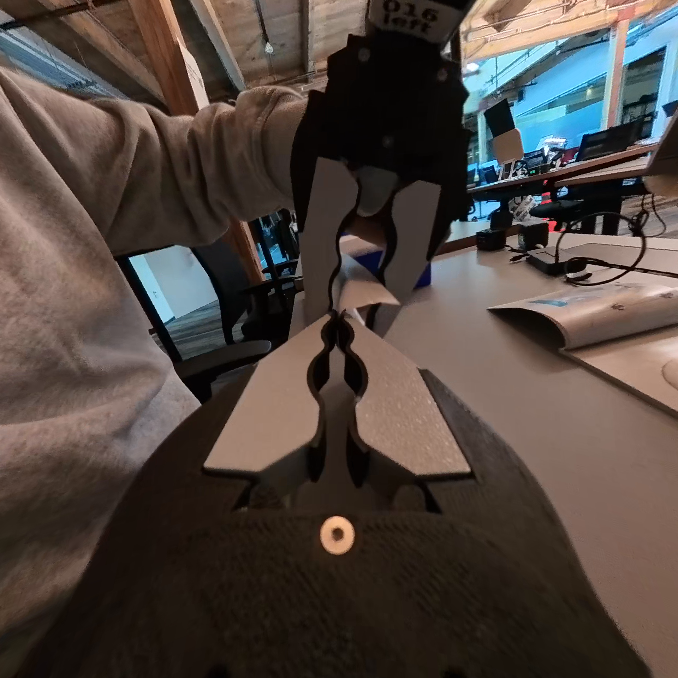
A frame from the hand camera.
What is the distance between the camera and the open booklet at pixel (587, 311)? 0.309 meters
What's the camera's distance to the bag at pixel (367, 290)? 0.150 meters
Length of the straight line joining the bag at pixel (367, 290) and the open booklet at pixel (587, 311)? 0.301 meters
